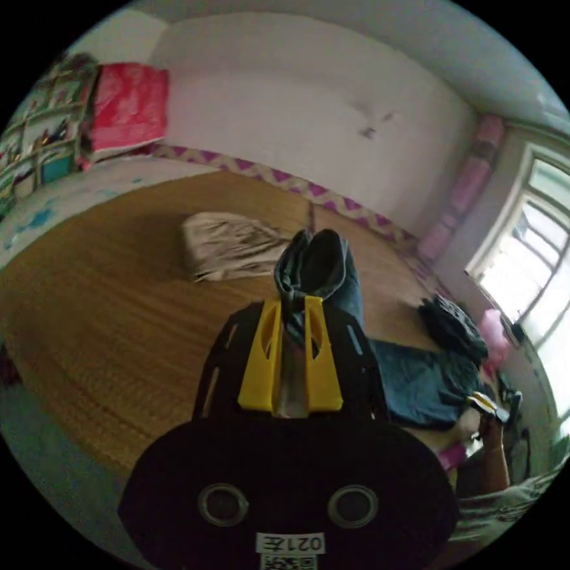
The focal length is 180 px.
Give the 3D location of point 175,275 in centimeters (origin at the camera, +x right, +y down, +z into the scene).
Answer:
(-29.2, -2.9, 44.7)

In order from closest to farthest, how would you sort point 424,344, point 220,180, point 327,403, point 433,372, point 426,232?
point 327,403 < point 433,372 < point 424,344 < point 220,180 < point 426,232

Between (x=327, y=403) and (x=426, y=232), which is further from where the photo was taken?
(x=426, y=232)

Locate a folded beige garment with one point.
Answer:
(230, 244)

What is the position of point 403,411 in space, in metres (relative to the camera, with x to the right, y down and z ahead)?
(0.306, 0.326, 0.347)

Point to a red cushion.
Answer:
[128,103]

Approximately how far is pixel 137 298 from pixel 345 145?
6.794ft

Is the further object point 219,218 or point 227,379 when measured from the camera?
point 219,218

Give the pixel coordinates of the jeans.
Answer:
[318,262]

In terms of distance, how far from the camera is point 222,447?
0.040 metres

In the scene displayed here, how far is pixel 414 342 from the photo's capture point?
0.599 metres

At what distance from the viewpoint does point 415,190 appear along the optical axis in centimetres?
162.7

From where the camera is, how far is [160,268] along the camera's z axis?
446 millimetres

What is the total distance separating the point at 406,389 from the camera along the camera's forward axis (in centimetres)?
40.7

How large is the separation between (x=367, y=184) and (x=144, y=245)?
203.8 centimetres

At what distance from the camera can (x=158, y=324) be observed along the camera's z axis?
331mm

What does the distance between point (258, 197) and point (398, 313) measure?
1.130m

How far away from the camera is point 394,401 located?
36.5 centimetres

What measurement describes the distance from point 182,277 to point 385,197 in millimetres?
2129

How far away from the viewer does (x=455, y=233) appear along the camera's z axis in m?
1.459
